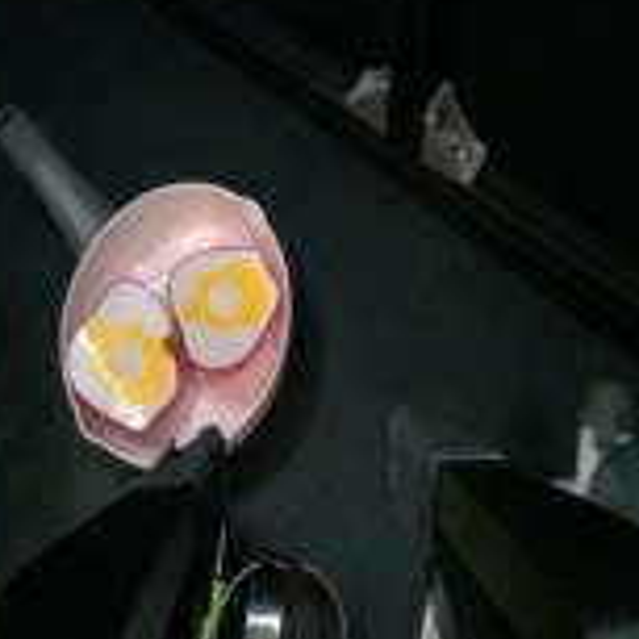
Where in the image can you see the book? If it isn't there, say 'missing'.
missing
Find the table. Give the pixel, then the depth in cm. If it isn't there, say 'missing'.
[536, 298], 31.8 cm
